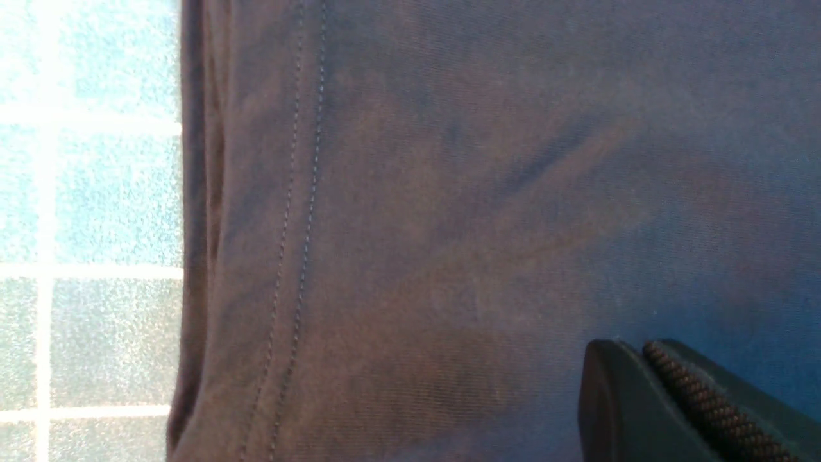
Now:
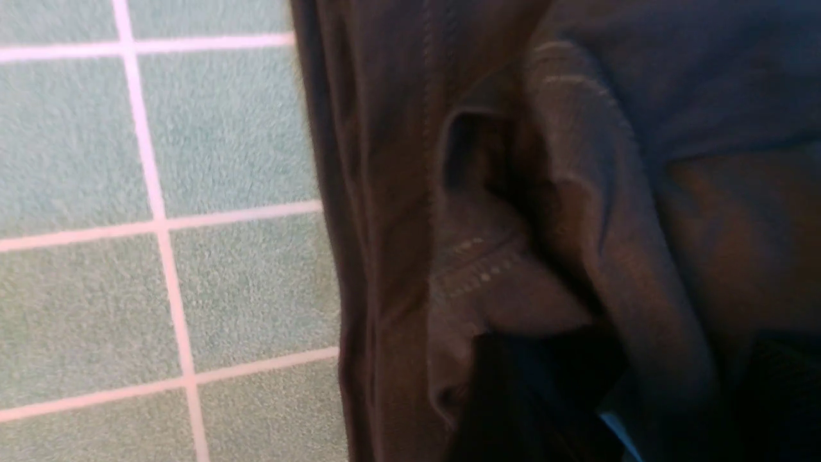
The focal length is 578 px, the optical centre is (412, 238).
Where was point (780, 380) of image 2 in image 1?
on the gripper
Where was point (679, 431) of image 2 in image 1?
out of view
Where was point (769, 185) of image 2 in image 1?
out of view
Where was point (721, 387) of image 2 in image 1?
on the gripper
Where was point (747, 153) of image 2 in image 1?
out of view
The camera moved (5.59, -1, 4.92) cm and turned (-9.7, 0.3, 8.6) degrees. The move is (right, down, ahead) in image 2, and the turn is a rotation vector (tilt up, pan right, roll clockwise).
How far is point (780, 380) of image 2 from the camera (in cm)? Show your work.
Match in image 1: it moves with the camera, so can't triangulate
Depth by eye ~ 10.0 cm
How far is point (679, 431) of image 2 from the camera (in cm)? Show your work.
Match in image 1: out of view, so can't triangulate
Depth by eye ~ 10.5 cm
